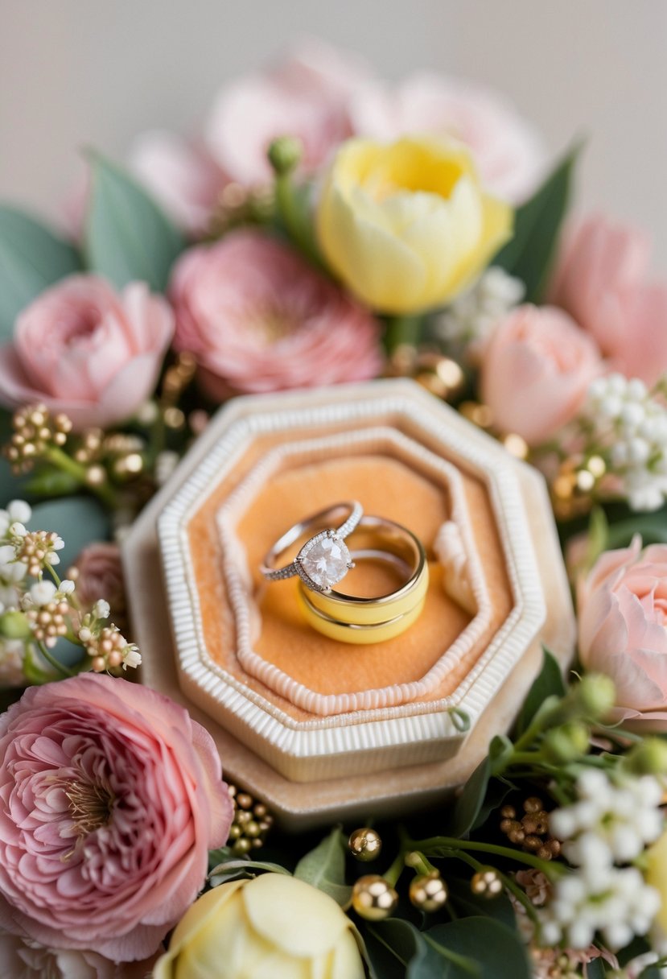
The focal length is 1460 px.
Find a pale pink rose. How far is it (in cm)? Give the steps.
Position in the image: (268, 320)
Edge pixels: (172, 282), (380, 362)
Span in pixels = sqrt((380 - 172)^2 + (362 - 282)^2) = 223 px
Actual span ≈ 3.9 cm
Depth = focal length * actual span / span in pixels = 1460 * 3.9 / 223 = 25.5 cm
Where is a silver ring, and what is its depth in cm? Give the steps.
Position in the image: (317, 549)
Edge pixels: (268, 580), (363, 510)
Span in pixels = sqrt((363 - 268)^2 + (580 - 510)^2) = 118 px
Actual span ≈ 1.7 cm
Depth = focal length * actual span / span in pixels = 1460 * 1.7 / 118 = 21.0 cm
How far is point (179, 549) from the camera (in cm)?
21.7
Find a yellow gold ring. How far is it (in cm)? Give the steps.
Position in the image: (376, 607)
Edge pixels: (335, 638), (413, 534)
Span in pixels = sqrt((413 - 335)^2 + (638 - 534)^2) = 130 px
Actual span ≈ 1.9 cm
Depth = focal length * actual span / span in pixels = 1460 * 1.9 / 130 = 21.3 cm
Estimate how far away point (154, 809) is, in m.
0.19
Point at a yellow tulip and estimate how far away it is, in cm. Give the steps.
Position in the image: (409, 222)
Edge pixels: (319, 203), (503, 241)
Span in pixels = sqrt((503 - 319)^2 + (241 - 203)^2) = 188 px
Actual span ≈ 3.1 cm
Depth = focal length * actual span / span in pixels = 1460 * 3.1 / 188 = 24.1 cm
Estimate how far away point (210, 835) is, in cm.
19.2
